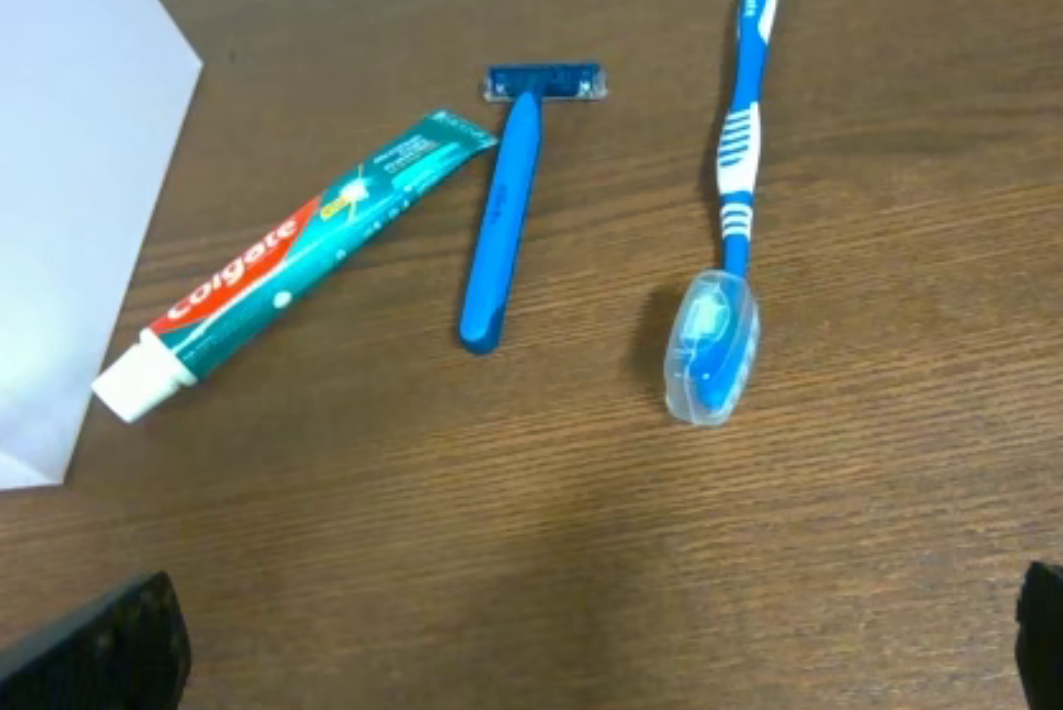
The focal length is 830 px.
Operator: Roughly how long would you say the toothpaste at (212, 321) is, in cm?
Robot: 14.2 cm
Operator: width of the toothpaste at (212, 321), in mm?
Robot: 22 mm
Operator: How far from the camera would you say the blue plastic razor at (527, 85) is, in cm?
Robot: 29.3 cm
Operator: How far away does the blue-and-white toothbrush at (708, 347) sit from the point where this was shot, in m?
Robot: 0.207 m
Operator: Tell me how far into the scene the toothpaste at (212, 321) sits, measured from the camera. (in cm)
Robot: 24.3 cm
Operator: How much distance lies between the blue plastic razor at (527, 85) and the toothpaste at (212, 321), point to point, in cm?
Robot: 13.3 cm
